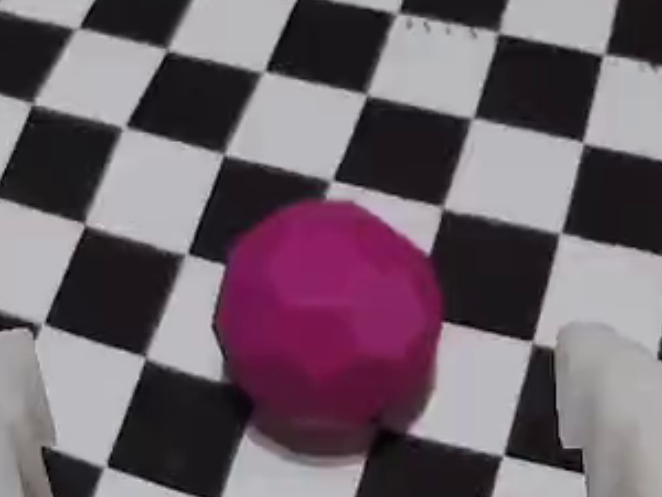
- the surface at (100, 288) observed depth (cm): 20.5
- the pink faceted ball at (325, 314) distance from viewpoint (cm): 16.6
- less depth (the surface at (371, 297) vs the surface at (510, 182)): surface at (371, 297)
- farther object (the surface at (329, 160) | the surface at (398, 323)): surface at (329, 160)
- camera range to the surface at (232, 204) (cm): 21.0
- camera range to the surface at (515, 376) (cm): 19.1
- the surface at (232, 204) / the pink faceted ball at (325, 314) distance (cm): 5.0
